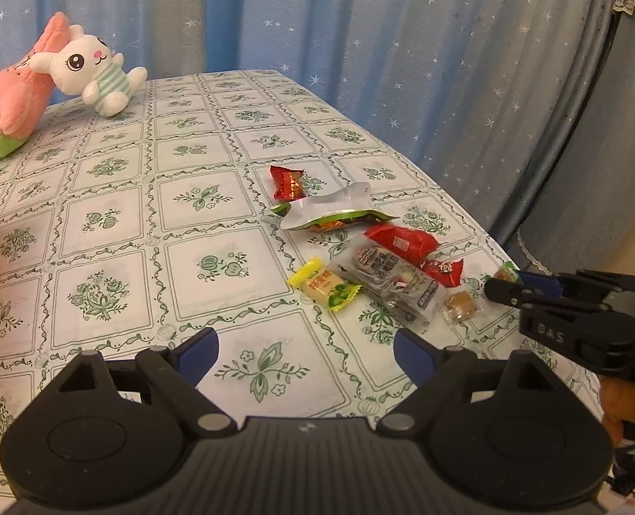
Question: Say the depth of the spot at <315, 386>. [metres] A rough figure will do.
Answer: Roughly 0.18 m.

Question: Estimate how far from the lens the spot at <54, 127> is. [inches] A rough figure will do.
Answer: 14 in or so.

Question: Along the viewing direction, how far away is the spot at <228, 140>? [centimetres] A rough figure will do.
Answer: Somewhere near 35 cm.

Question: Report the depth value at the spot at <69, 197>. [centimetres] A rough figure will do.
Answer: Depth: 25 cm.

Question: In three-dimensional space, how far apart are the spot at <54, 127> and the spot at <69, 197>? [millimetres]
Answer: About 253 mm apart.

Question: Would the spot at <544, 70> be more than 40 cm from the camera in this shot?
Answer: yes

